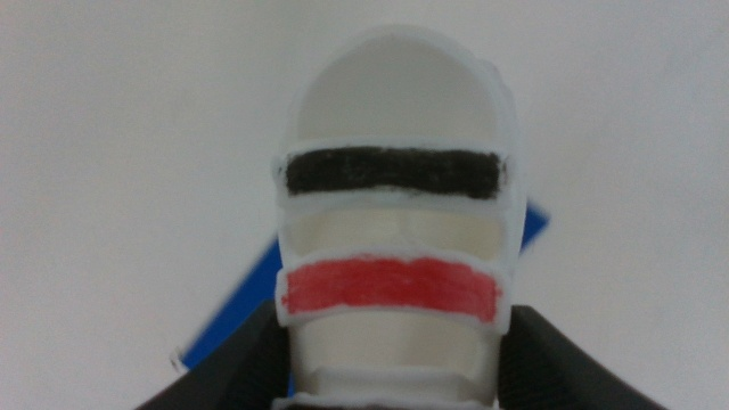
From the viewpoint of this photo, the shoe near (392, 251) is 9.1 centimeters away.
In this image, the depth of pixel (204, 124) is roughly 25.7 centimeters.
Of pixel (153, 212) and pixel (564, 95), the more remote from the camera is pixel (153, 212).
